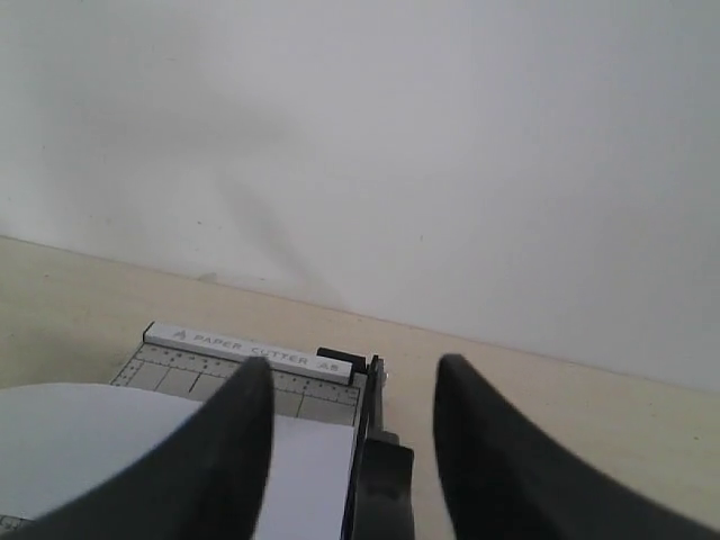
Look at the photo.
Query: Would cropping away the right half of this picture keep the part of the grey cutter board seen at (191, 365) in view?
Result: yes
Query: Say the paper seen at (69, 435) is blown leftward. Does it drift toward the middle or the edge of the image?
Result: the edge
